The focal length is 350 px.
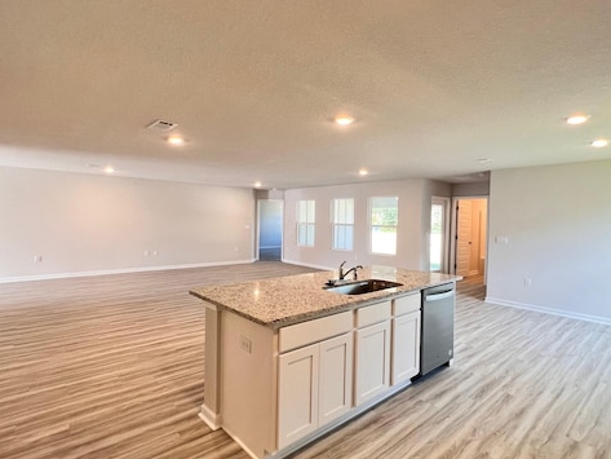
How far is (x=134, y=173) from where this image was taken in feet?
25.1

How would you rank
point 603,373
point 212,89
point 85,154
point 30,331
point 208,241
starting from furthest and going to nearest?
point 208,241 > point 85,154 > point 30,331 > point 603,373 > point 212,89

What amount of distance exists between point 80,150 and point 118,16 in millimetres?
4032

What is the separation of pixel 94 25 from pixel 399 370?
3.04 metres

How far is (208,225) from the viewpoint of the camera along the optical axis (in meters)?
9.95

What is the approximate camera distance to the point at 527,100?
8.38 ft

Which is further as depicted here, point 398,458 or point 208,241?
point 208,241

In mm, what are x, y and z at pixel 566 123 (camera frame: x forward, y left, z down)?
(3115, -2360, -958)

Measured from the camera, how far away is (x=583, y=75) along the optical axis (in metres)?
2.10

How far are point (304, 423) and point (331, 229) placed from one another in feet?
24.6

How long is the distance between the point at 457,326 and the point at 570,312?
2006mm

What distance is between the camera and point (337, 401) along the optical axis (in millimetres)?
2355

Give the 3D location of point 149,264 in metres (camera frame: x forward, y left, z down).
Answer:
(8.96, 4.03, 0.90)

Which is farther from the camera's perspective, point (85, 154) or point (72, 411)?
point (85, 154)

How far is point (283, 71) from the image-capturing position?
2.17 m

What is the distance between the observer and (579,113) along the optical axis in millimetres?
2819

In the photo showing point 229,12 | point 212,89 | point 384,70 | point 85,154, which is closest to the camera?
point 229,12

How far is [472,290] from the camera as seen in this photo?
713cm

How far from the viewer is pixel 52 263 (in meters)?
7.67

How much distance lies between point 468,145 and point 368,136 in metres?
1.29

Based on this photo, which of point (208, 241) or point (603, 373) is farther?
point (208, 241)

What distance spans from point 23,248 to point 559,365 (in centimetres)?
936

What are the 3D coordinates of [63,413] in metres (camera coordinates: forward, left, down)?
(2.53, 1.75, 1.33)
